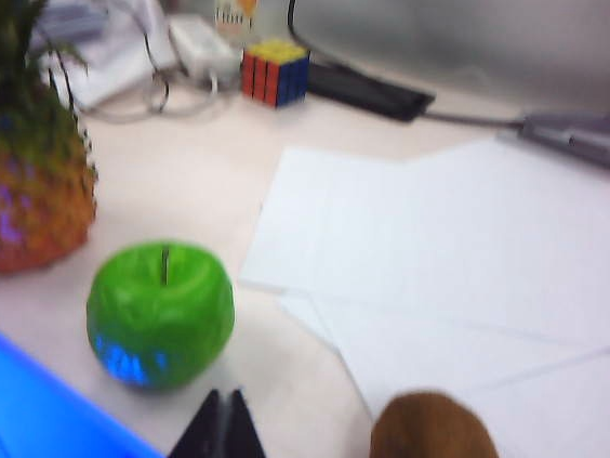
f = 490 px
Would a person carrying the pineapple over to the brown kiwi have to move it toward the right or the left side of the photo?
Right.
Is the apple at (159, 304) narrow enough to fit between the fingers when they open to 16 centimetres? (yes/no)
Yes.
To reach the apple, which way would the pineapple need to slide across the image, right or left?
Right.
For moving the brown kiwi to the pineapple, state the direction in the image: up or down.
Up.
Picture-wise, is the pineapple up or down from the apple?
Up.
